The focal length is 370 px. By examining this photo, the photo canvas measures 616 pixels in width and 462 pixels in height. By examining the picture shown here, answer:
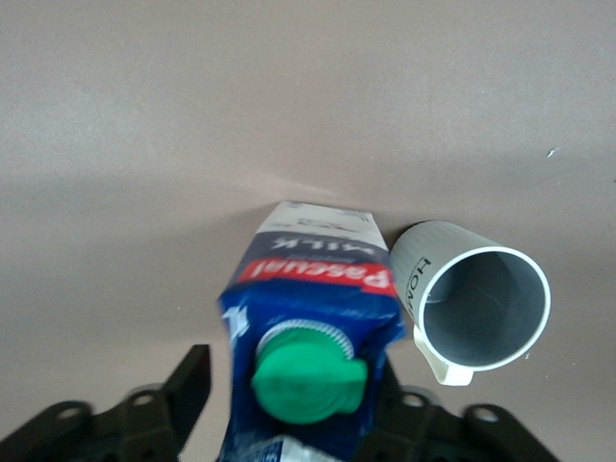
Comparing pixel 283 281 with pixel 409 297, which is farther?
pixel 409 297

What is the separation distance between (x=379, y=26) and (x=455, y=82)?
7.2cm

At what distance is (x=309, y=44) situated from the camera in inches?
10.88

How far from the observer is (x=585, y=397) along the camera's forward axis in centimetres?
35.2

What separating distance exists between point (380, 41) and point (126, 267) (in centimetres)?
27.1

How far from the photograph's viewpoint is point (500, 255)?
26.1 cm

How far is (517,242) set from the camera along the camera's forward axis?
31.5 cm

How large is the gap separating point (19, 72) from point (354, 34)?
9.87 inches

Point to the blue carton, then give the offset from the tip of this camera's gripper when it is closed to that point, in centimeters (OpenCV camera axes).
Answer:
[314,279], offset (1.2, -4.6, -2.5)

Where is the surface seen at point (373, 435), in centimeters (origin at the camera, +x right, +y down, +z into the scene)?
(1.5, 4.9, 9.0)

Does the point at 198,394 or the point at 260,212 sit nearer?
the point at 198,394

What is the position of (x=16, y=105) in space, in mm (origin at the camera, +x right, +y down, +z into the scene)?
(-223, -98, 281)

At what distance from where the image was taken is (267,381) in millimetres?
118

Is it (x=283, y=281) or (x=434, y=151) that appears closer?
(x=283, y=281)

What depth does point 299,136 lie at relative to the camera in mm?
291

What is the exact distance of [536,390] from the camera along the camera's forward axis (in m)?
0.349

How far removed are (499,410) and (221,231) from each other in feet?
0.802

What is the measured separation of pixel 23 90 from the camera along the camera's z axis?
279 millimetres

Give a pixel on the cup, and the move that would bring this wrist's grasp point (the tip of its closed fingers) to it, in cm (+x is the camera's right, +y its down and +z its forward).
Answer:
[481, 308], offset (14.0, -0.6, 11.8)
